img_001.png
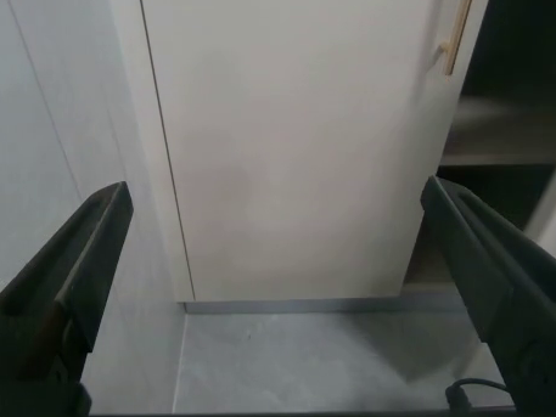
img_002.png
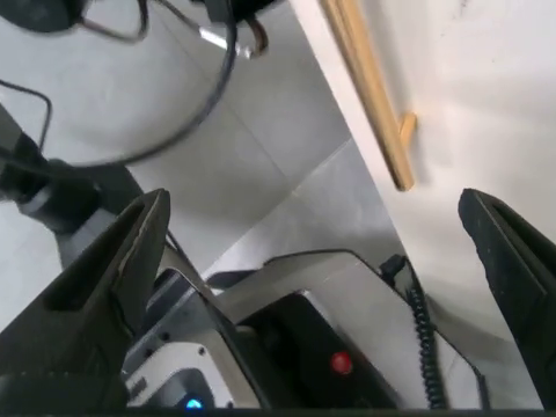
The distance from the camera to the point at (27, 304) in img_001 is 7.5 cm.
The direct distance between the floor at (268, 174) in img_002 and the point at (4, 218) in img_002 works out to 52.3 cm.
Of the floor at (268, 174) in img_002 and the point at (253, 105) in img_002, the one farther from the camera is the floor at (268, 174) in img_002.
